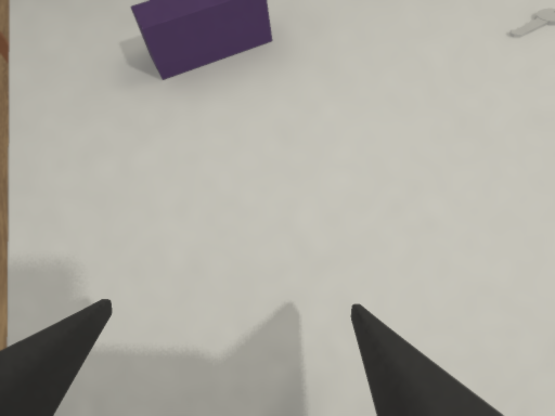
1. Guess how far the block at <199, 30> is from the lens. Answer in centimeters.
27.1 centimeters or so.
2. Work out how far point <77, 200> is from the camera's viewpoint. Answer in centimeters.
It's about 21.6 centimeters away.
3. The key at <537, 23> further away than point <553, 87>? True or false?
True.
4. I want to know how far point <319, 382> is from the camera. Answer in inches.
Maybe 5.5 inches.
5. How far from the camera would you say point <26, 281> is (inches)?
7.3 inches or so.
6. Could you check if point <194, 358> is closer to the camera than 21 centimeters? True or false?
True.
